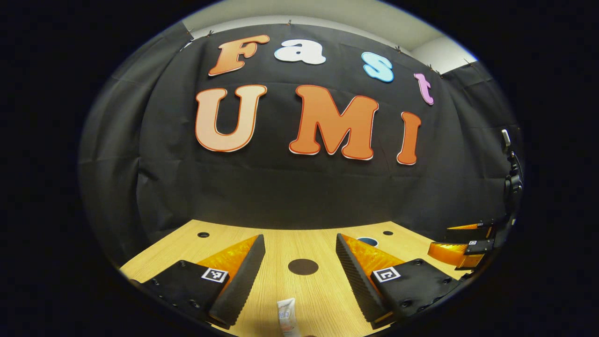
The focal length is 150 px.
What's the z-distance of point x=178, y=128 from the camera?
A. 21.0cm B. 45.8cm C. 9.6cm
B
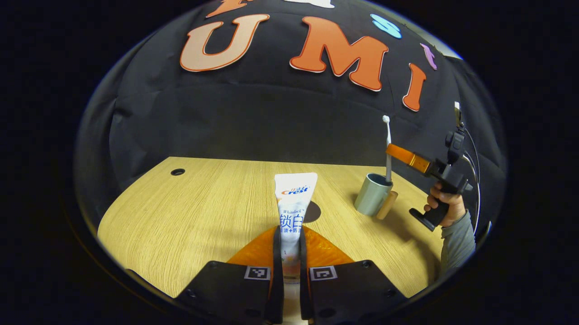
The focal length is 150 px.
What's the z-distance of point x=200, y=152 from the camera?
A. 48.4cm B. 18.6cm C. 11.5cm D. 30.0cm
A
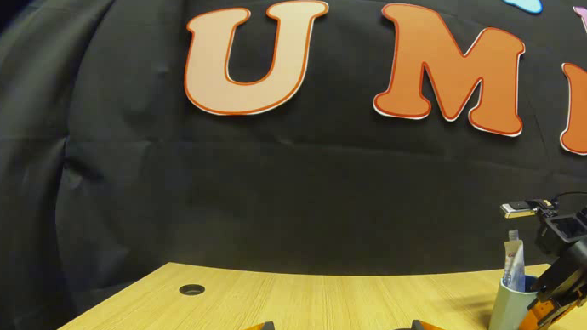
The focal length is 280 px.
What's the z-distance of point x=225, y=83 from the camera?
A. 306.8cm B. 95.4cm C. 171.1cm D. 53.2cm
D
